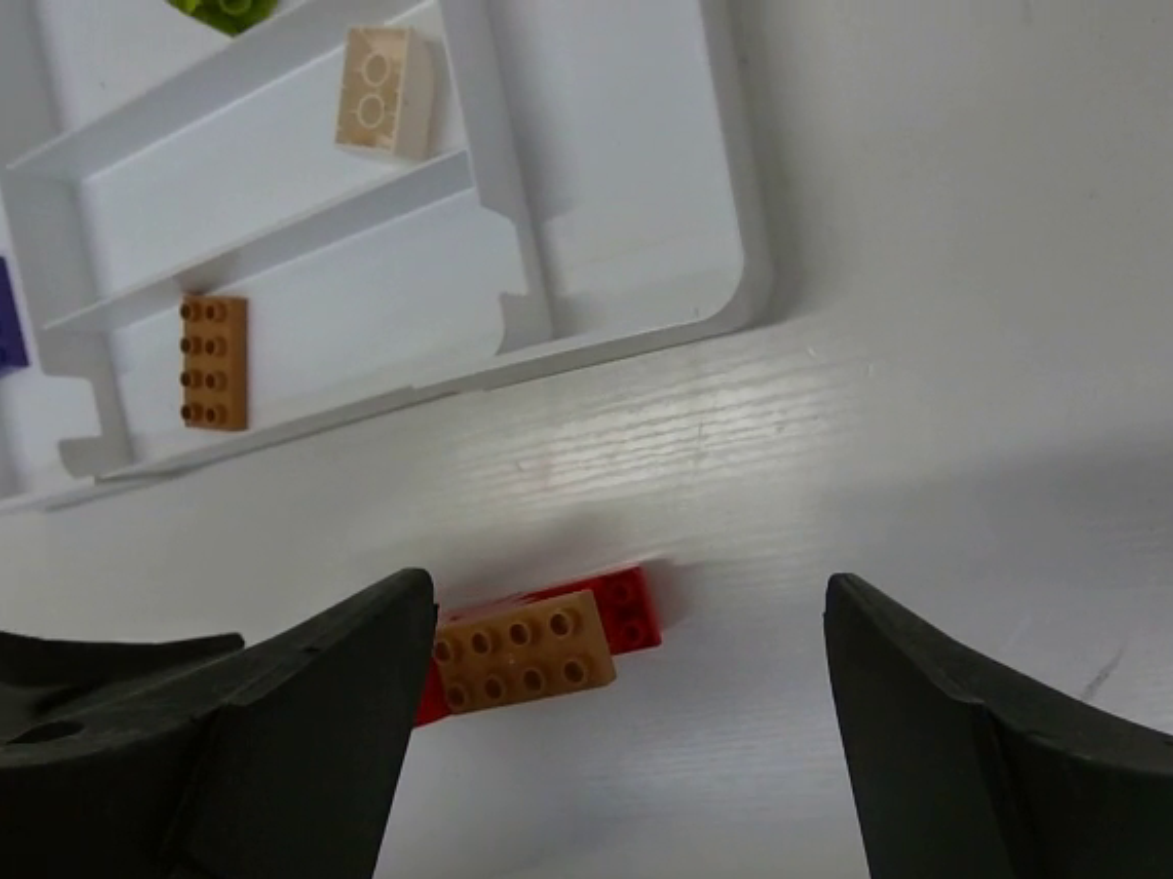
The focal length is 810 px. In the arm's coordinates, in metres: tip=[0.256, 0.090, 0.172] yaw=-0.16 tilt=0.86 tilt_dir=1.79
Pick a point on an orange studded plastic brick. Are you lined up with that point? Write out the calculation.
Orange studded plastic brick: at (531, 652)
Going straight down, the gripper lands at: (816, 503)
Error right in the image ≈ -0.080 m
Error up in the image ≈ -0.046 m
Image right, in the arm's axes = (cos(yaw), sin(yaw)) = (cos(-0.16), sin(-0.16)) = (0.987, -0.159)
Image up, in the arm's axes = (-sin(yaw), cos(yaw)) = (0.159, 0.987)
Move = error right · image right + error up · image up = -0.080 · (0.987, -0.159) + (-0.046) · (0.159, 0.987) = (-0.086, -0.033) m
New position = tip + move = (0.256, 0.090) + (-0.086, -0.033) = (0.170, 0.057) m
Distance to move = √((-0.086)² + (-0.033)²) = 0.092 m
Lined up (within 0.02 m)? 0.092 ≥ 0.02, so no
